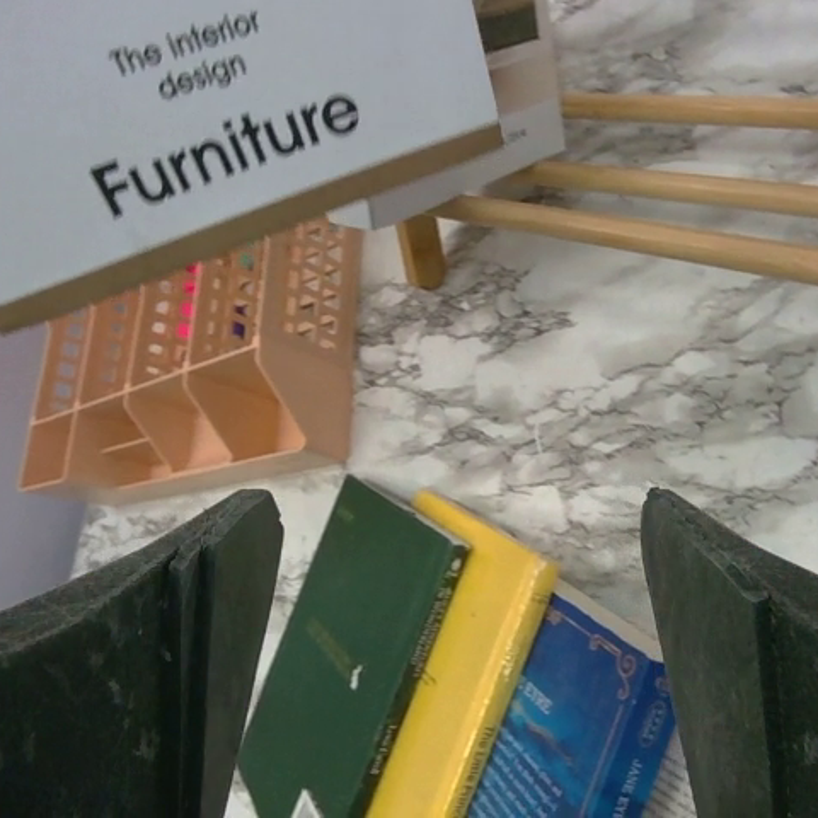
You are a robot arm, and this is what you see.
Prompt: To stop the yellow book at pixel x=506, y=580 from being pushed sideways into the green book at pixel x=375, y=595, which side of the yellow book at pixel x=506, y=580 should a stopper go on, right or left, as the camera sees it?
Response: left

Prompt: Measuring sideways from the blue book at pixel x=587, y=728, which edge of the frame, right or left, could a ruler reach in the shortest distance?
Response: right

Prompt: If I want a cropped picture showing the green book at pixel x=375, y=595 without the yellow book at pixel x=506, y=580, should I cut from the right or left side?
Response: right

